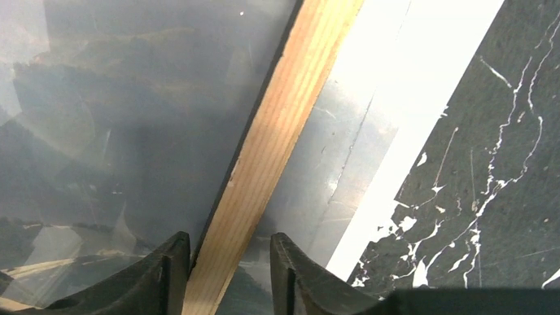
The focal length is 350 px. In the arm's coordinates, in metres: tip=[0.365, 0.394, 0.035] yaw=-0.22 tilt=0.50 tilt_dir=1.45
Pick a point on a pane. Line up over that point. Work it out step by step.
Pane: pixel (79, 99)
Going straight down, the gripper lands at: (227, 240)
Offset right in the image ≈ -0.058 m
Offset up in the image ≈ 0.057 m
Image right, in the arm's axes = (cos(yaw), sin(yaw)) = (cos(-0.22), sin(-0.22)) = (0.976, -0.218)
Image up, in the arm's axes = (-sin(yaw), cos(yaw)) = (0.218, 0.976)
Move = offset right × image right + offset up × image up = -0.058 × (0.976, -0.218) + 0.057 × (0.218, 0.976) = (-0.044, 0.068) m
New position = tip + move = (0.365, 0.394) + (-0.044, 0.068) = (0.321, 0.462) m
Distance to move = √((-0.044)² + 0.068²) = 0.081 m
Lined up before moving (within 0.02 m)? 0.081 ≥ 0.02, so no
